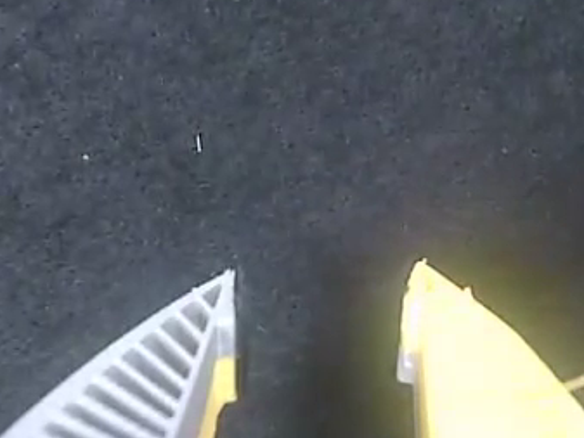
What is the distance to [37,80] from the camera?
15.2 cm

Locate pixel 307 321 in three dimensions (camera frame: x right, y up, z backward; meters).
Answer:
(0.003, -0.021, -0.165)

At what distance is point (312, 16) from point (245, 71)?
1.7 centimetres

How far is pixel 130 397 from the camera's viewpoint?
3.92 inches

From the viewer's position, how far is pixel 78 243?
15.9 cm

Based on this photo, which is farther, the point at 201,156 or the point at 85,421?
the point at 201,156

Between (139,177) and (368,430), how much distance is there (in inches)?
2.83

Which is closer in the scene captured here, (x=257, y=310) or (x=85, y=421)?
(x=85, y=421)

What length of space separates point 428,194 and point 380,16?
38mm

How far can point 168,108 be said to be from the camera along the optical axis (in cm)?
15.6

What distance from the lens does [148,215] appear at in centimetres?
15.9

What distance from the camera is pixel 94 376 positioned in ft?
0.335

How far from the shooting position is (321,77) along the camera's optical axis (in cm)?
15.8

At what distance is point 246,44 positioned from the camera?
0.155 metres

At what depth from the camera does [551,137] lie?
0.540 ft

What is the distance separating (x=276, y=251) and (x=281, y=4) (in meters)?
0.050

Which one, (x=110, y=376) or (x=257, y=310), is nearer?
(x=110, y=376)

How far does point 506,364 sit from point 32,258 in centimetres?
9.7

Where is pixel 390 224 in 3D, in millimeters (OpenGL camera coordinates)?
(21, -1, -164)

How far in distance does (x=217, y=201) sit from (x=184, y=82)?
2.5 cm

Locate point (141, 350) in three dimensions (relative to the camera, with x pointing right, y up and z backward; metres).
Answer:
(-0.020, -0.018, -0.108)
